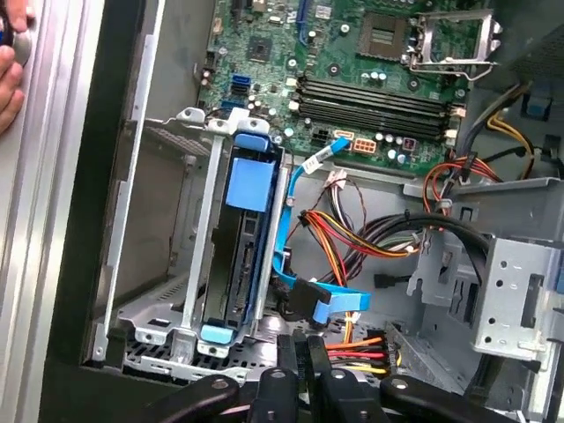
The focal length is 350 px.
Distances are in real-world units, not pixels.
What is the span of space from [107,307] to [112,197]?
0.06m

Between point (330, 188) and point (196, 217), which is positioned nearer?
point (330, 188)

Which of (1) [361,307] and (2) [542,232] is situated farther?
(2) [542,232]

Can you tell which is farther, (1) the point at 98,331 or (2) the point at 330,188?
(2) the point at 330,188

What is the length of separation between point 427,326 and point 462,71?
23.1 cm

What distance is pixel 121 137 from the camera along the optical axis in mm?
174

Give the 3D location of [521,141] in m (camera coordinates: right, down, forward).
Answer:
(0.188, -0.059, 0.271)

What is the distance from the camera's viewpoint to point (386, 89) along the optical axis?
0.32 m

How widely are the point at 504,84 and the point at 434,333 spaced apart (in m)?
0.23

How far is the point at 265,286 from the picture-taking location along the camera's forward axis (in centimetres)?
19.9

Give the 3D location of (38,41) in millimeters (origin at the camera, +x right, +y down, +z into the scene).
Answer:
(-245, -176, 347)

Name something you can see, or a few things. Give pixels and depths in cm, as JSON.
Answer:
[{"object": "disk", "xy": [243, 264], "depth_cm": 19.3}]

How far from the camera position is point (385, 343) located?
0.17 metres

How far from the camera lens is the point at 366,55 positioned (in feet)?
1.04

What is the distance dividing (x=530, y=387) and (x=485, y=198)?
0.13 m

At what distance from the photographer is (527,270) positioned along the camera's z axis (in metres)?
0.18

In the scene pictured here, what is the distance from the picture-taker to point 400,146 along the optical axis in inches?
12.58

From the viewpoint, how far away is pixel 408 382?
106 millimetres
